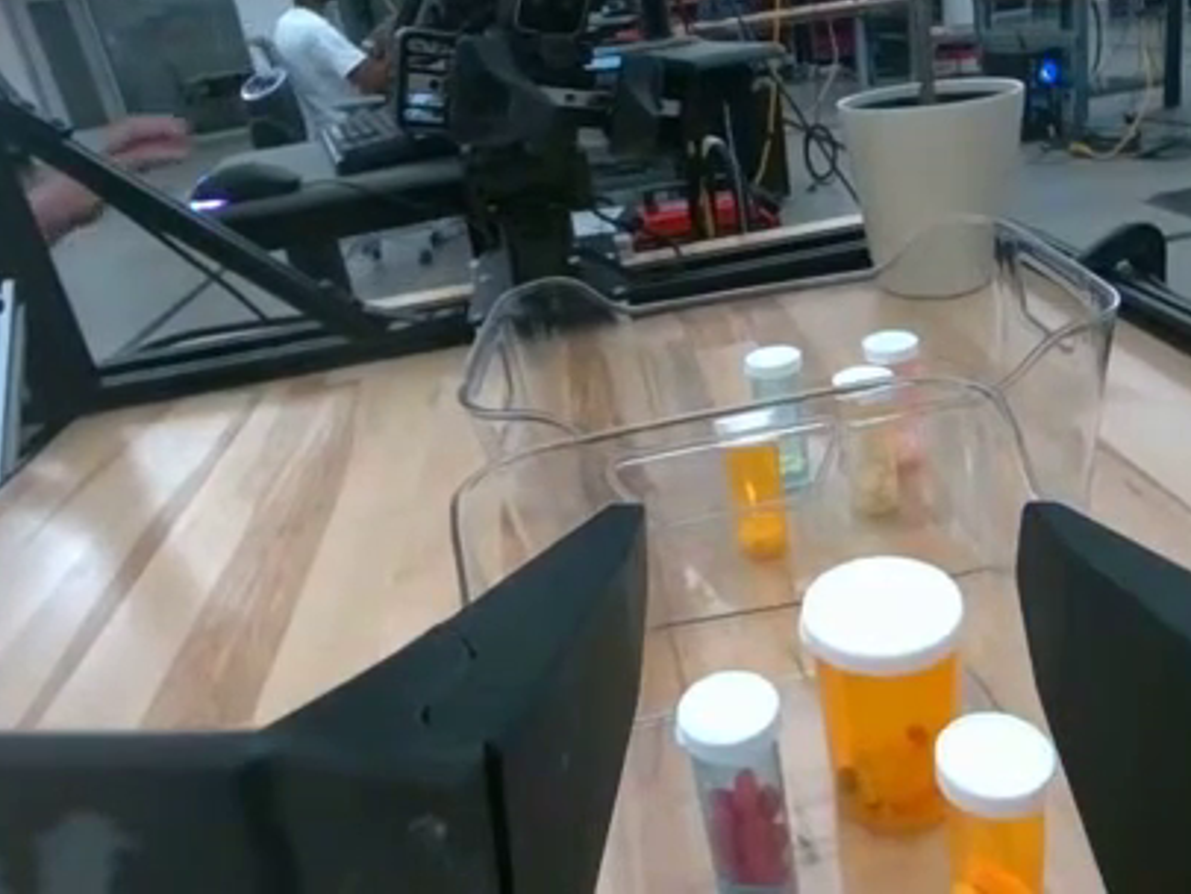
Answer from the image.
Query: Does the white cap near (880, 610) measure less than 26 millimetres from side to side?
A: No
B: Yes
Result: A
